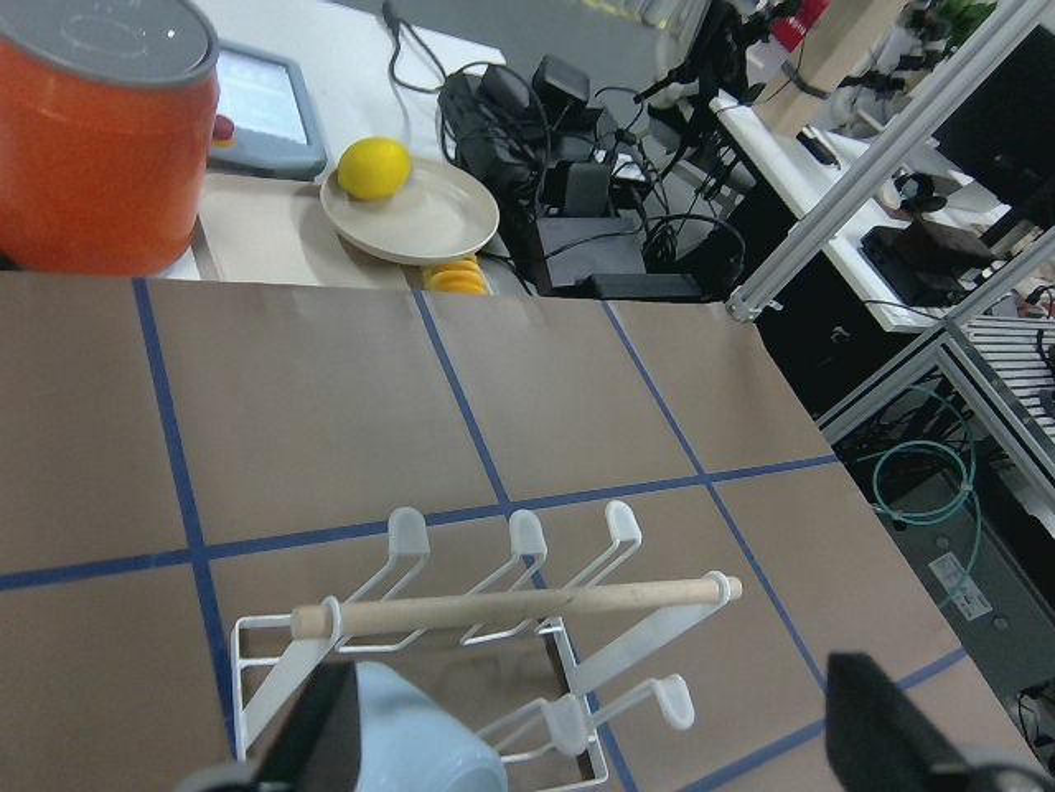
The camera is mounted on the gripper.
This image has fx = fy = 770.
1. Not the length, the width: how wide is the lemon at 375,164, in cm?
Around 7.8 cm.
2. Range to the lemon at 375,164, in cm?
Around 84.1 cm.
